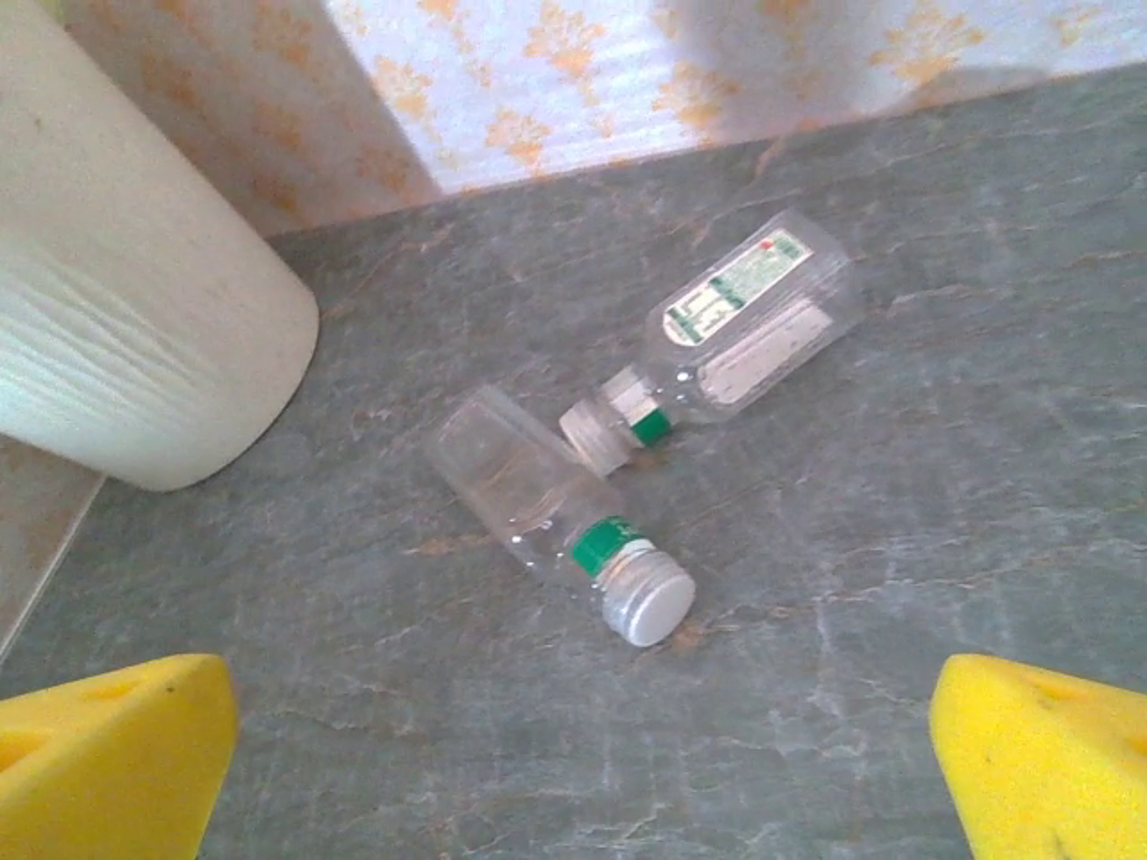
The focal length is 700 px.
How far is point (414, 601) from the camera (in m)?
0.403
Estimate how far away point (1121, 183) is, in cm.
35.2
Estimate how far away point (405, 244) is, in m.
0.598
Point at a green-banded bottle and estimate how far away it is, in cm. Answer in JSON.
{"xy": [556, 520], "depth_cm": 32.8}
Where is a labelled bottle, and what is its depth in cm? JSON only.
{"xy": [744, 323], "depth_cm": 33.2}
